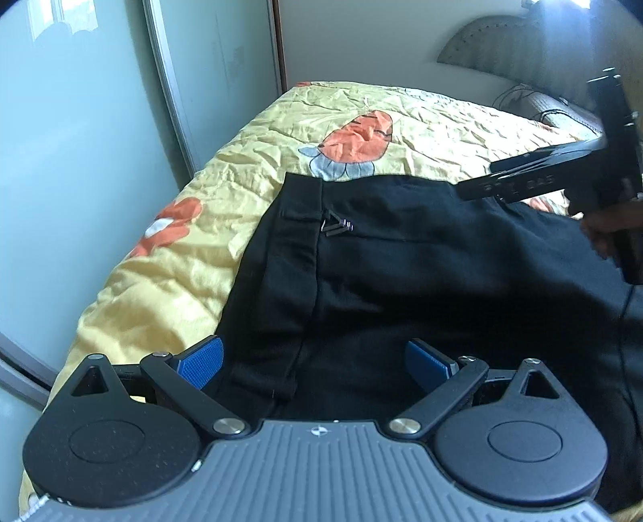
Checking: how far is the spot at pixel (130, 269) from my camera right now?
24.9 cm.

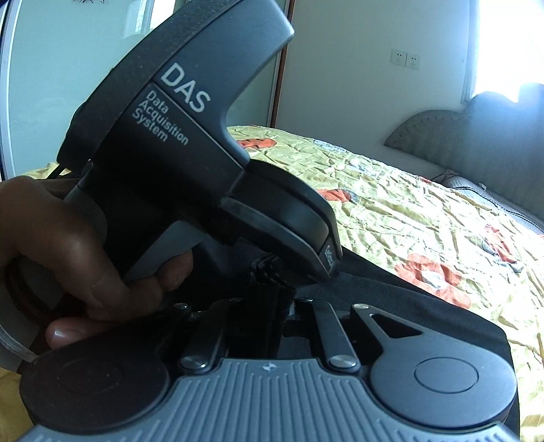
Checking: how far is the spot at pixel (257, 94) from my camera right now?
145.6 cm.

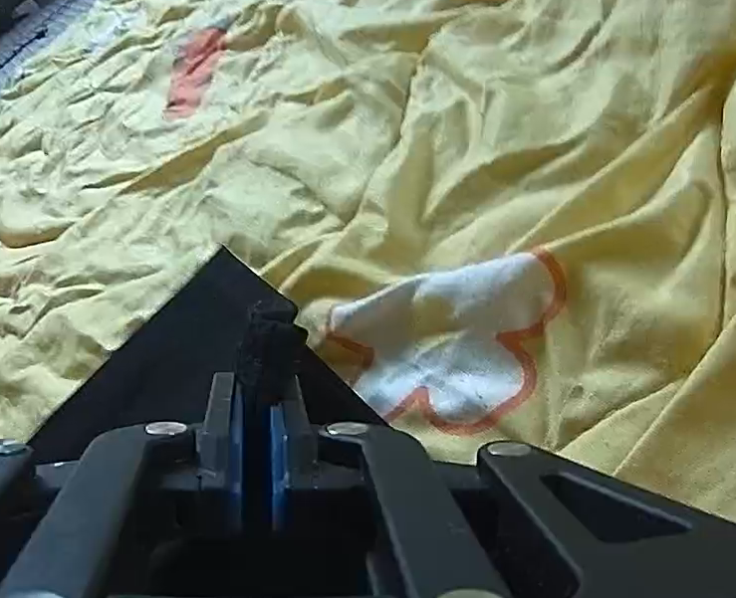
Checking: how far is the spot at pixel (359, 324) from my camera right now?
20.9 cm.

